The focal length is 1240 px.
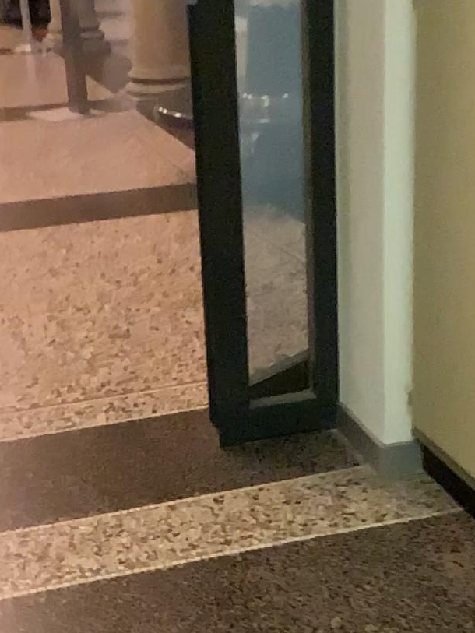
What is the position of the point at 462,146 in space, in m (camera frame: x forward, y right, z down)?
(2.59, 0.47, -0.35)

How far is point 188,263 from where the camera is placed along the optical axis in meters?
4.65

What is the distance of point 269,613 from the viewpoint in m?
2.50

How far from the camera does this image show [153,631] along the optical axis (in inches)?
96.5

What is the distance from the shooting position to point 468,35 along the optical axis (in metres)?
2.49

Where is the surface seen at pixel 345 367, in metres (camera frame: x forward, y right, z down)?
(3.25, 0.28, 0.14)

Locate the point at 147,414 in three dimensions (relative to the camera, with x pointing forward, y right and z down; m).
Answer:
(3.44, -0.25, 0.27)

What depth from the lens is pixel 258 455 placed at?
3.16 meters

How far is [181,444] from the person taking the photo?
3255 mm

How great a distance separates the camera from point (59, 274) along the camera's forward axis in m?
4.64

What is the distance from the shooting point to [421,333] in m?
2.93

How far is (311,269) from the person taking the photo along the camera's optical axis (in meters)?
3.21
